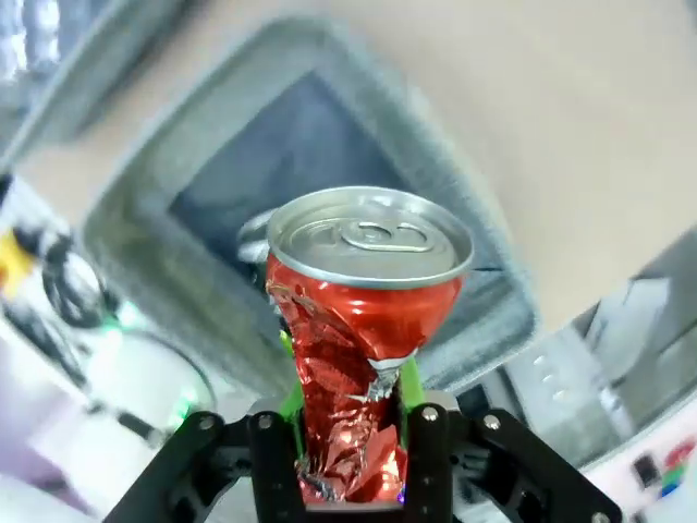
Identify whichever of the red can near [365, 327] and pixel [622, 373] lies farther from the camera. I think pixel [622, 373].
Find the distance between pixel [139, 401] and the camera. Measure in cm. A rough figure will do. Its depth is about 45 centimetres.
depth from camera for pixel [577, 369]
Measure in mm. 1300 millimetres.
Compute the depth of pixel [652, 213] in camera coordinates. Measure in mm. It's 319 millimetres away.
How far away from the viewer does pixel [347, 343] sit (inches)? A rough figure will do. Close to 4 inches.
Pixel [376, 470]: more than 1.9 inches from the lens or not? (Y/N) Y
